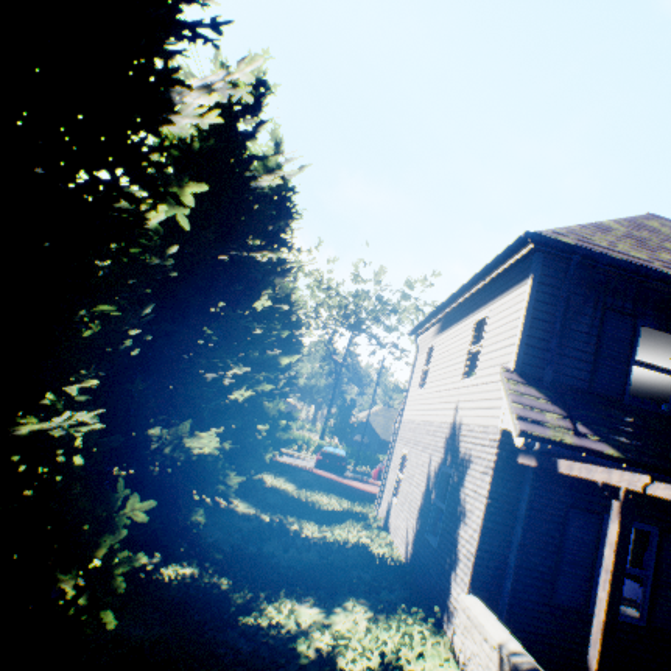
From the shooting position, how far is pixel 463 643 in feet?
23.9

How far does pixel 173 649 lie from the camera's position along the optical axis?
308 inches

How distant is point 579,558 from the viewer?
7896 millimetres

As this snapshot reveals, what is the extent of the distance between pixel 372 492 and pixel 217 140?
16602 mm

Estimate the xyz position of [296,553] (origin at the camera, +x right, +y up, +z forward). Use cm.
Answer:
(-90, -540, 1249)

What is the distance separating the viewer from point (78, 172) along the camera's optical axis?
16.8 ft

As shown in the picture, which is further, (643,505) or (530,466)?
(530,466)

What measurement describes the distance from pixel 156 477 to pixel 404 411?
10.2 m

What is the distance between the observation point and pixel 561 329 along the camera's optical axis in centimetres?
852

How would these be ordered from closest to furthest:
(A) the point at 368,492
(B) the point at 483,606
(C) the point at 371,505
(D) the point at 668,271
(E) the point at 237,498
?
(B) the point at 483,606
(D) the point at 668,271
(E) the point at 237,498
(C) the point at 371,505
(A) the point at 368,492

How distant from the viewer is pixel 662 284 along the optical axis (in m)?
8.55

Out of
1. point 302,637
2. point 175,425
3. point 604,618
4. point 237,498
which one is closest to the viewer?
point 604,618

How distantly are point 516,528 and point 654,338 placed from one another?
6.66m

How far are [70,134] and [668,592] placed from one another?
10.5m

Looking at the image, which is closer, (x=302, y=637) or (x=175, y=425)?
(x=302, y=637)

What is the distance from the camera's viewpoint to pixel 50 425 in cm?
557

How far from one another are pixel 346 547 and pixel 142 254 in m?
9.72

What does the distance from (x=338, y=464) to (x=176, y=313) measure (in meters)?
22.1

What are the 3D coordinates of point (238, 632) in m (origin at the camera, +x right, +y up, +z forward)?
(-1.51, -4.78, 8.22)

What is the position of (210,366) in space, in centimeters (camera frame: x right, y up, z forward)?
(-231, -60, 975)

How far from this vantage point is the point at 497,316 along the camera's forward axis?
32.9ft

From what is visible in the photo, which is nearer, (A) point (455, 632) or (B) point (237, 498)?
(A) point (455, 632)

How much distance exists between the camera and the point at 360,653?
291 inches
